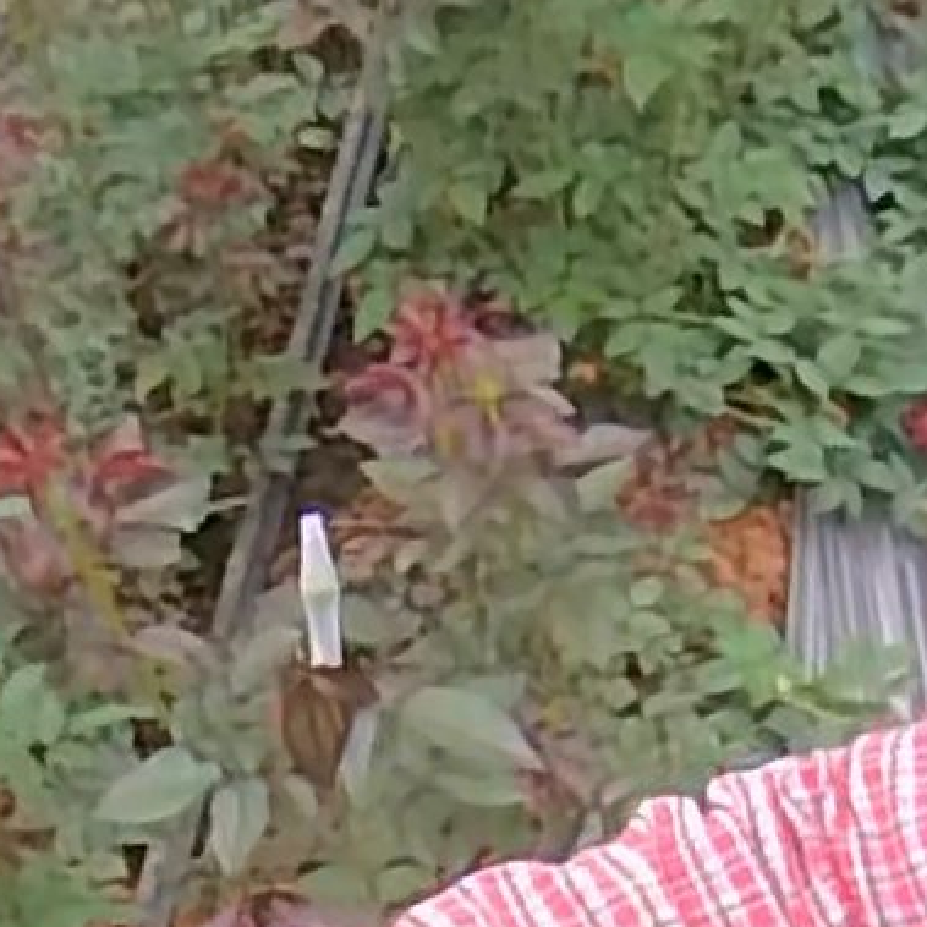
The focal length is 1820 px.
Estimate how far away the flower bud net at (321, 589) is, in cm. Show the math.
Opposite edges: (315, 508), (323, 670)
True size ≈ 6.1 cm
Apparent size = sqrt((323 - 315)^2 + (670 - 508)^2) = 162 px
Distance from the camera = focal length * true size / apparent size = 1820 * 6.1 / 162 = 68.5 cm
